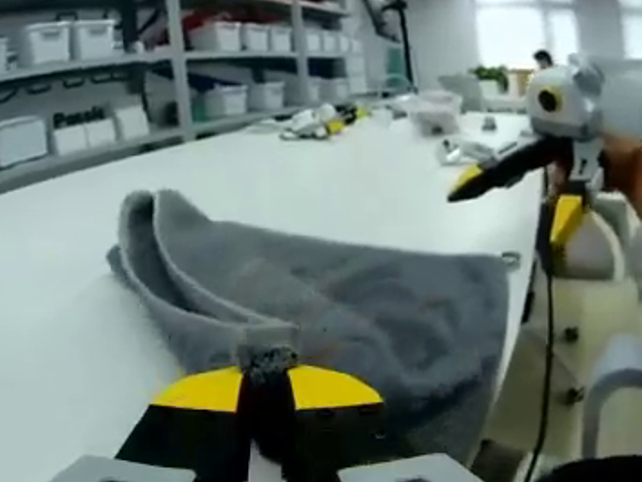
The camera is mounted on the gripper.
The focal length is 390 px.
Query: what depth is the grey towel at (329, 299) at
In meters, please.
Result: 0.301
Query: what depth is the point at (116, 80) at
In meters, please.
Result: 2.534
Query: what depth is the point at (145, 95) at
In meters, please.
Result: 2.736
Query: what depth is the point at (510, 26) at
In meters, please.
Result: 4.508
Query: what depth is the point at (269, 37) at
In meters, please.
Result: 3.153
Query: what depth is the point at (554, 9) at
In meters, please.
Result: 4.065
